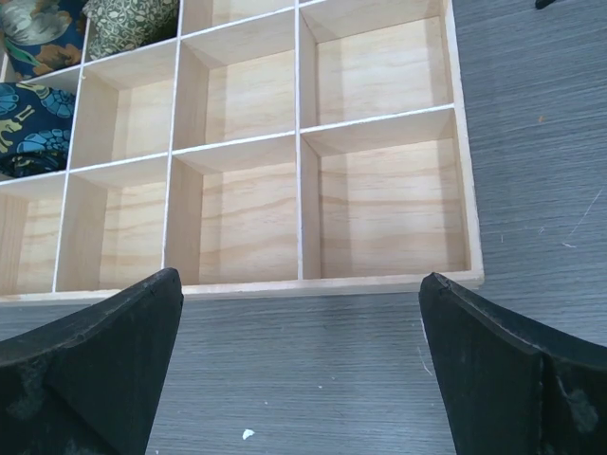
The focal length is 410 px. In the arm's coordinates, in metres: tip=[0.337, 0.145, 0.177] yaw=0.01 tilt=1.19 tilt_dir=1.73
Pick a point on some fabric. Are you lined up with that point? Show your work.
Fabric: at (29, 109)
Going straight down, the gripper lands at: (378, 317)
Gap right in the picture ≈ -0.293 m
Gap up in the picture ≈ 0.188 m
Picture right, in the arm's axes = (cos(yaw), sin(yaw)) = (cos(0.01), sin(0.01)) = (1.000, 0.010)
Picture up, in the arm's axes = (-sin(yaw), cos(yaw)) = (-0.010, 1.000)
Move = gap right × picture right + gap up × picture up = -0.293 × (1.000, 0.010) + 0.188 × (-0.010, 1.000) = (-0.295, 0.185) m
Target = tip + move = (0.337, 0.145) + (-0.295, 0.185) = (0.042, 0.330) m
Length of the move = √((-0.295)² + 0.185²) = 0.348 m
Lined up (within 0.02 m)? 0.348 ≥ 0.02, so no
